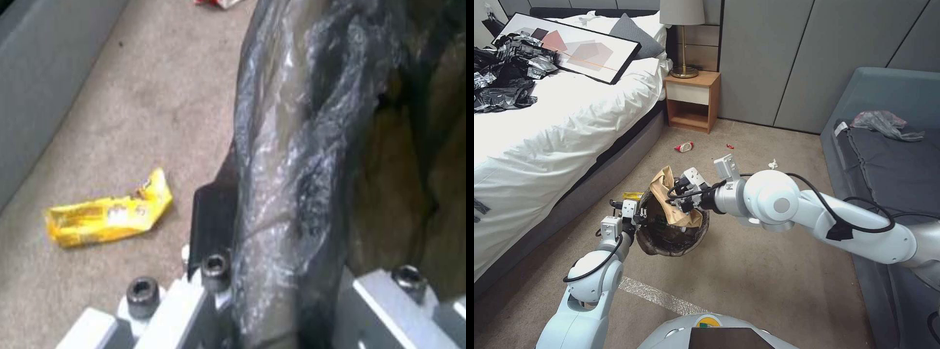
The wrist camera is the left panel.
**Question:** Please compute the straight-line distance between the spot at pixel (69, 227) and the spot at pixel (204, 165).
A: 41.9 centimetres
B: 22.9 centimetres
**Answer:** B

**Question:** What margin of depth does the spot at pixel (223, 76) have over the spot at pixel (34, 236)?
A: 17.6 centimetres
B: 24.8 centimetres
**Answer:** A

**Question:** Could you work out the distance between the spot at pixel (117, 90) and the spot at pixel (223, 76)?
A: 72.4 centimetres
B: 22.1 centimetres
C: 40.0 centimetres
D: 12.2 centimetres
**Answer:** B

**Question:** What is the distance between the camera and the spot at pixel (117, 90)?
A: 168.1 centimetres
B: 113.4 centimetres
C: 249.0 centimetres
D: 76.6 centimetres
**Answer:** D

